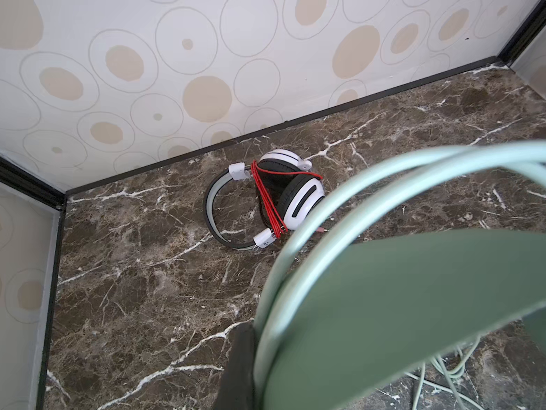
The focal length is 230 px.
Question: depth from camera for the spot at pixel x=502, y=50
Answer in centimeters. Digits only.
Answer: 63.2

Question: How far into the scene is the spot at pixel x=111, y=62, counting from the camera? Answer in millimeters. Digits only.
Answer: 377

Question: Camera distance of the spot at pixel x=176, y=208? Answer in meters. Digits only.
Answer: 0.499

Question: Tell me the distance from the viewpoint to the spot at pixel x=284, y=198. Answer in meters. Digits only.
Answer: 0.390

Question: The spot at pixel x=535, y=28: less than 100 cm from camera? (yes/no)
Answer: yes

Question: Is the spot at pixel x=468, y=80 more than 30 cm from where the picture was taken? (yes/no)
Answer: yes

